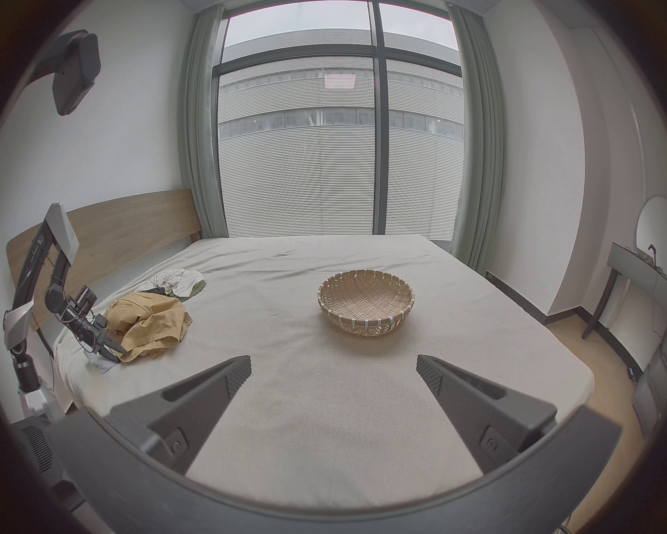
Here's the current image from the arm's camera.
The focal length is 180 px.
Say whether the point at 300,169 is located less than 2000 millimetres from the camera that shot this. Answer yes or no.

Yes.

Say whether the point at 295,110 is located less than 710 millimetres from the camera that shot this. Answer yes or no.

No.

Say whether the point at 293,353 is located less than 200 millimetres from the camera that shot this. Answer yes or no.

No.

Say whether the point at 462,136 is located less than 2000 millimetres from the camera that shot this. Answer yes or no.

Yes.

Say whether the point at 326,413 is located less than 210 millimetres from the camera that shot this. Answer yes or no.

No.

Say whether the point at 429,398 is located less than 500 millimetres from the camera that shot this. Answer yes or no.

Yes.

